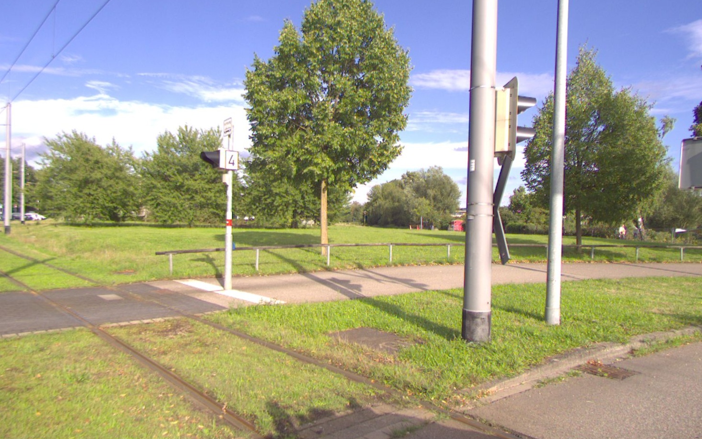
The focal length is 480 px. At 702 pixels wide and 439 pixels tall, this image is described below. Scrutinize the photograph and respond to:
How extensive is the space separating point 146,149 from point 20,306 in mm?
37125

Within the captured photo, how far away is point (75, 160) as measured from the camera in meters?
40.1

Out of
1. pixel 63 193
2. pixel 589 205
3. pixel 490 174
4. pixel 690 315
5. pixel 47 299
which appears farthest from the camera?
pixel 63 193

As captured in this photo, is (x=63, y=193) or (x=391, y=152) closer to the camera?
(x=391, y=152)

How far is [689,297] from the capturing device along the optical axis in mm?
10030

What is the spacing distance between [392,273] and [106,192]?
39136mm

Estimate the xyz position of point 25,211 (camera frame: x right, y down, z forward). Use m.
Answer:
(-36.08, -0.93, 50.74)

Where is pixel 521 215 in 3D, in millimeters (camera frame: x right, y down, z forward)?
(25968, -547, 74524)

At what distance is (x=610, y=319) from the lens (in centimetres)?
725

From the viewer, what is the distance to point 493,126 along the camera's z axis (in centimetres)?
581

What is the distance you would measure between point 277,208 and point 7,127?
2055 centimetres

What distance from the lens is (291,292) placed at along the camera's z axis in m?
9.62

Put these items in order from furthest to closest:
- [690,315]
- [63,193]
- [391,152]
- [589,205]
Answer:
[63,193] → [589,205] → [391,152] → [690,315]

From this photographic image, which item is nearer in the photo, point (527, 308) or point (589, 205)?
point (527, 308)

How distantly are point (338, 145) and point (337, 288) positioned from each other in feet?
22.4

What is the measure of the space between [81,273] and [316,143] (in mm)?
7622

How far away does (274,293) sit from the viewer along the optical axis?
954cm

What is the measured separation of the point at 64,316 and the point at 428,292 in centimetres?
668

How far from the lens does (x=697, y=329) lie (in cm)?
715

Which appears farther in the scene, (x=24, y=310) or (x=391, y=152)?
(x=391, y=152)

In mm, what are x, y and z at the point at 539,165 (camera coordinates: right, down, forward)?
(8605, -2383, 22524)

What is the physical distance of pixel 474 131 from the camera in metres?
5.81

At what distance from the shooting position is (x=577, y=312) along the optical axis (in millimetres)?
7675
